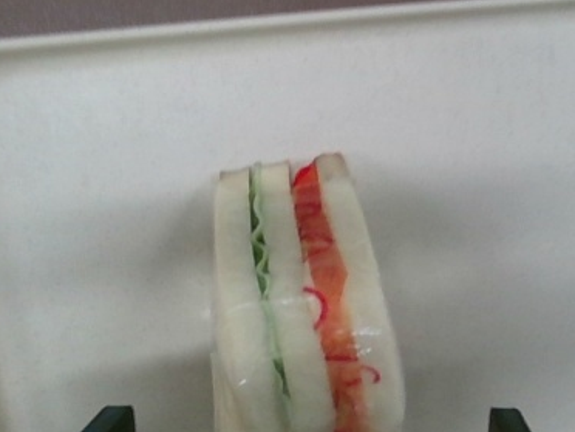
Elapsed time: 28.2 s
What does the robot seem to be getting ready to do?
Pick up the sandwich
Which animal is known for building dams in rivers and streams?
The beaver
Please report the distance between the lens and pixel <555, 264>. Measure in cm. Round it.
Close to 24 cm.
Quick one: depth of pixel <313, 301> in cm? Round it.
Close to 18 cm.
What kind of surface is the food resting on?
It is resting on a plain, off-white surface with a raised edge, like a tray.
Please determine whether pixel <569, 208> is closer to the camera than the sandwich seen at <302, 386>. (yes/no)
no
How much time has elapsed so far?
28.2 seconds have elapsed.
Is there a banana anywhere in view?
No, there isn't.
